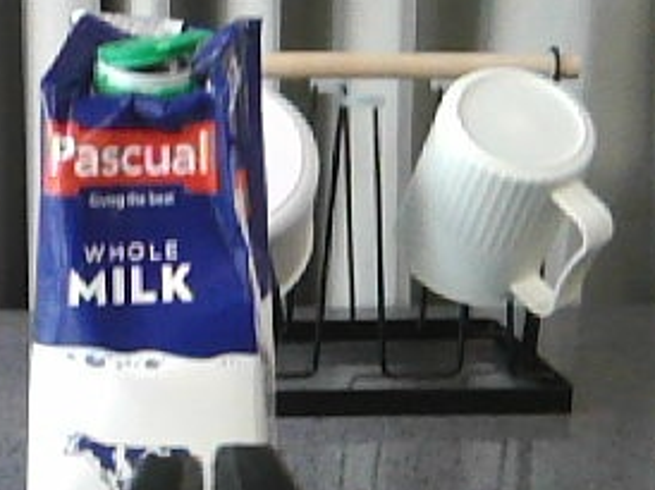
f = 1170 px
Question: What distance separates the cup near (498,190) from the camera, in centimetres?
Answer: Looks like 56.0 cm.

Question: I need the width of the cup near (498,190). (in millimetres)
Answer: About 100 mm across.

